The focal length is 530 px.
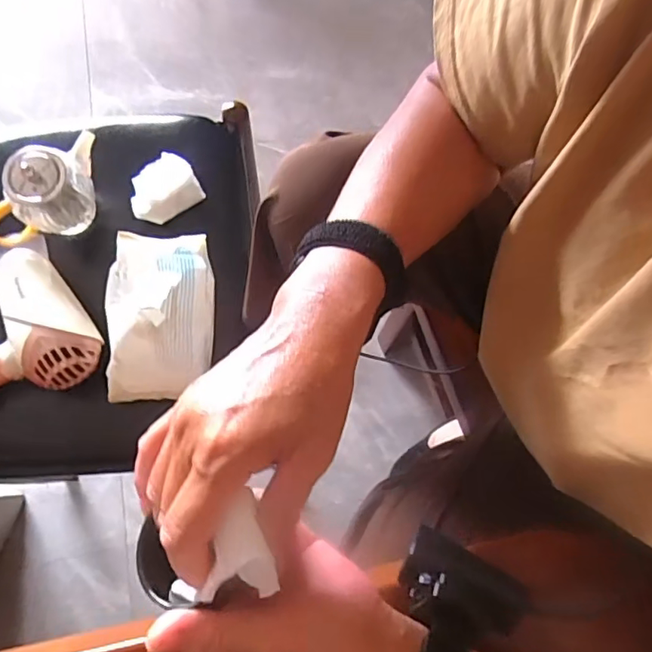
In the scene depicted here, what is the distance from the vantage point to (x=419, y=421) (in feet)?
3.465

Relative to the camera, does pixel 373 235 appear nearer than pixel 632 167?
No

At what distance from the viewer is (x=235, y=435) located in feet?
0.734

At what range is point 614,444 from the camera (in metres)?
0.280

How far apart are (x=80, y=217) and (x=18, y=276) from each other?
100 mm

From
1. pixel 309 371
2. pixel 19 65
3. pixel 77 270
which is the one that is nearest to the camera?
pixel 309 371

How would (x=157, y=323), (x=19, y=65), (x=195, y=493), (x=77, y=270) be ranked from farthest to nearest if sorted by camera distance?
(x=19, y=65), (x=77, y=270), (x=157, y=323), (x=195, y=493)

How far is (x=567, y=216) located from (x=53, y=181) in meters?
0.522

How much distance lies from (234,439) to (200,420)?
0.020m

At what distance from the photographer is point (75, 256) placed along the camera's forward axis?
65.8cm

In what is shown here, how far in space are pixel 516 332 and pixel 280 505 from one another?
218 mm

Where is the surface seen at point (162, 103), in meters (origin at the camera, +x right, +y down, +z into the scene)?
(-0.381, -0.519, 1.238)

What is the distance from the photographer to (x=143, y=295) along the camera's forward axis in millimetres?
565

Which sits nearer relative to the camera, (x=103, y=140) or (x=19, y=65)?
(x=103, y=140)

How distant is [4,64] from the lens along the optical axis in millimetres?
1235

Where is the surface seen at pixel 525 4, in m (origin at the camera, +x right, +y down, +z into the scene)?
(0.098, -0.157, 0.260)

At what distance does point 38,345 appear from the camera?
53.3 centimetres

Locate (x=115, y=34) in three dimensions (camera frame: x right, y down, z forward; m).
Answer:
(-0.522, -0.722, 1.315)

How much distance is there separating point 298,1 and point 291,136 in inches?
13.07

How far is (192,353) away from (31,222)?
9.42 inches

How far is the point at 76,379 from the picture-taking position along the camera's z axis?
1.813 feet

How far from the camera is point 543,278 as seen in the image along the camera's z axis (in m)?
0.331

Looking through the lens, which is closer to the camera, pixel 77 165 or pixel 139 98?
pixel 77 165
